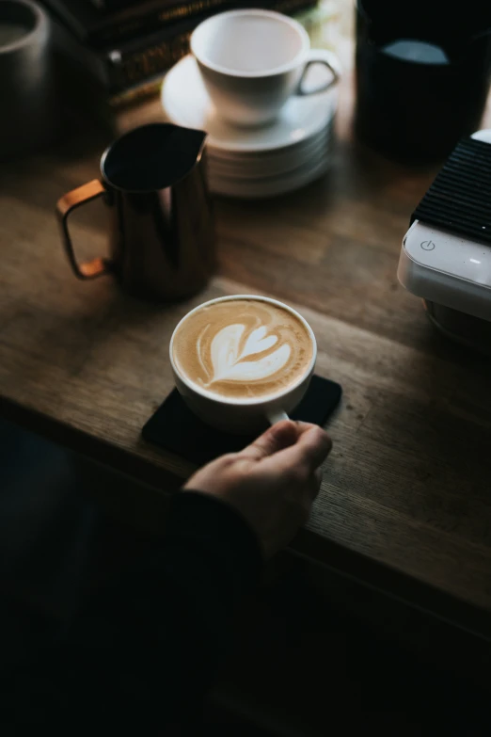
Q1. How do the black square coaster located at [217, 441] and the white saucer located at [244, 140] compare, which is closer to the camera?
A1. the black square coaster

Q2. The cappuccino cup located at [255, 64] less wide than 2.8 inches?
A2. no

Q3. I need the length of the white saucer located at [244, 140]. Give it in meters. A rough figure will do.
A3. about 0.14 meters

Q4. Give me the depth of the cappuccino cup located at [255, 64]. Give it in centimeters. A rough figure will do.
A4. about 96 centimeters

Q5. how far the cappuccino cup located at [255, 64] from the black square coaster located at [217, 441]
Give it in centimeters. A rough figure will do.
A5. about 37 centimeters

